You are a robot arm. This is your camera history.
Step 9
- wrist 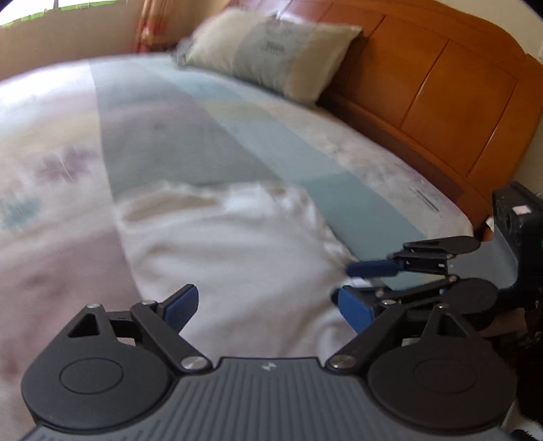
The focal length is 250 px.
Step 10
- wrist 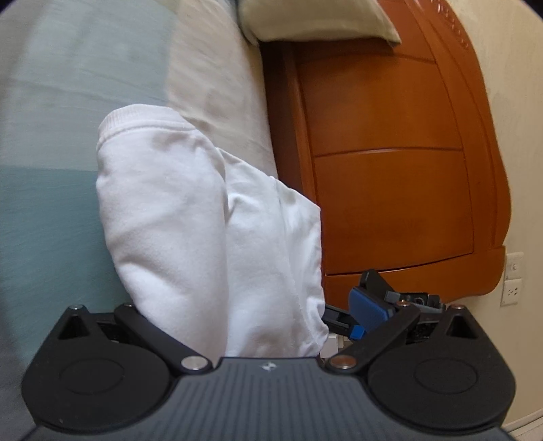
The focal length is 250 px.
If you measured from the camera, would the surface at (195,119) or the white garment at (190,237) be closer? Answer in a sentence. The white garment at (190,237) is the nearer one.
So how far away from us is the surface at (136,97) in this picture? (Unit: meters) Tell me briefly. Estimated at 0.183 m.
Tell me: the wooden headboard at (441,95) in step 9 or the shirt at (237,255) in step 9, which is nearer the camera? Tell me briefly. Should be the shirt.
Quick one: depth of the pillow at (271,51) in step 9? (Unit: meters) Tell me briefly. Around 0.705 m.
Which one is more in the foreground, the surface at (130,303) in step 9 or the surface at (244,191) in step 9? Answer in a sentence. The surface at (130,303) in step 9 is closest.
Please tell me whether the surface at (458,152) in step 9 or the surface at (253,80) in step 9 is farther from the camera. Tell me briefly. The surface at (253,80) in step 9, by depth.
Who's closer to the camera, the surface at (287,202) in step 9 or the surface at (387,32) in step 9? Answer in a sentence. Pretty sure it's the surface at (287,202) in step 9.
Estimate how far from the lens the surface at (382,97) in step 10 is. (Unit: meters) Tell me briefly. About 0.480 m.
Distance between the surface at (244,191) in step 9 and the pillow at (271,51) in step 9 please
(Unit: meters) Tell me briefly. approx 0.691 m
